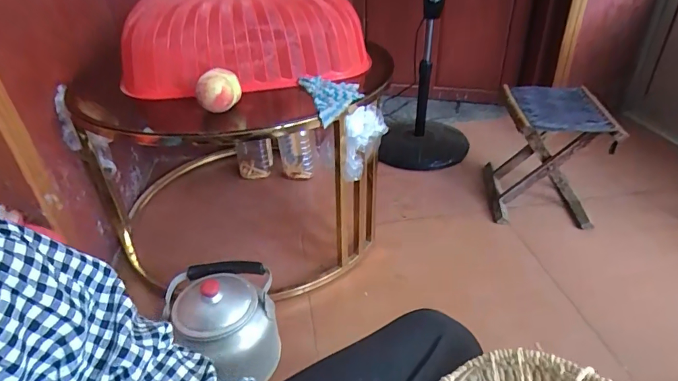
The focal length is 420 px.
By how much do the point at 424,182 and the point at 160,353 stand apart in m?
1.196

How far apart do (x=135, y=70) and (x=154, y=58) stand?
0.045 metres

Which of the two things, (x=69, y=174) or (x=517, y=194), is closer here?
(x=69, y=174)

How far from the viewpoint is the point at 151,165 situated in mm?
1527

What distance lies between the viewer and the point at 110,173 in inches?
41.29

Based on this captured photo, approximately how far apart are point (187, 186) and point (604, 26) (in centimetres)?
181.4

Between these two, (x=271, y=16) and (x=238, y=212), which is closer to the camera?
(x=271, y=16)

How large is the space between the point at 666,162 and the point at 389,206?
845 millimetres

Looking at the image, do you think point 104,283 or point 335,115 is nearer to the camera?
point 104,283

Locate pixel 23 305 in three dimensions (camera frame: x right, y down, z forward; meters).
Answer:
(-0.184, 0.067, 0.247)

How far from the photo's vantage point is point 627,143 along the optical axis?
4.419 feet

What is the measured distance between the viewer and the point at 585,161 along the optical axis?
1391 mm

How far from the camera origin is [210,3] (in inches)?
32.04

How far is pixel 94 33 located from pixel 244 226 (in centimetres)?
62.6

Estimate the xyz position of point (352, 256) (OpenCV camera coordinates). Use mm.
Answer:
(36, 172, 1103)

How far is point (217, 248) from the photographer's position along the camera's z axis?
1.205 m

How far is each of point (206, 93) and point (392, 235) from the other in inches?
27.90

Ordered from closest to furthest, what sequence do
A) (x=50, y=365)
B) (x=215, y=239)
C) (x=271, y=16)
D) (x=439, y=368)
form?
(x=50, y=365) < (x=439, y=368) < (x=271, y=16) < (x=215, y=239)

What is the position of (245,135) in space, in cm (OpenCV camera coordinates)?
(-17.0, -10.0, 77.1)

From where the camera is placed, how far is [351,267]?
1.094 m

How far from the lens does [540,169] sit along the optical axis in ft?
4.018

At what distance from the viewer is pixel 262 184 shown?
1.446m

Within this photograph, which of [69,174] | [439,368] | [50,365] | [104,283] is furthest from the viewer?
[69,174]
